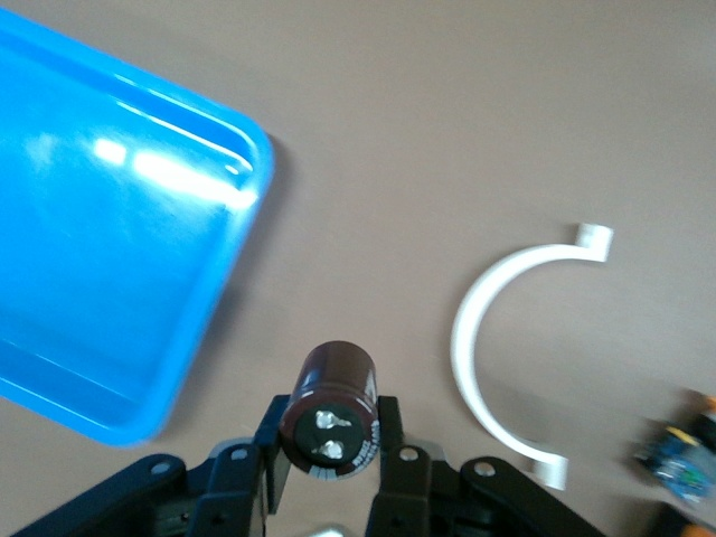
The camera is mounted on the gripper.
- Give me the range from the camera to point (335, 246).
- approx. 34.1 cm
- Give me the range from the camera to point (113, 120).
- approx. 34.4 cm
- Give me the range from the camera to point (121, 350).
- approx. 34.6 cm
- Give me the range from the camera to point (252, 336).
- approx. 34.4 cm
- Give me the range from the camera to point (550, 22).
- approx. 33.3 cm
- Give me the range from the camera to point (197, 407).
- approx. 34.6 cm
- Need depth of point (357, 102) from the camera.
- approx. 33.9 cm
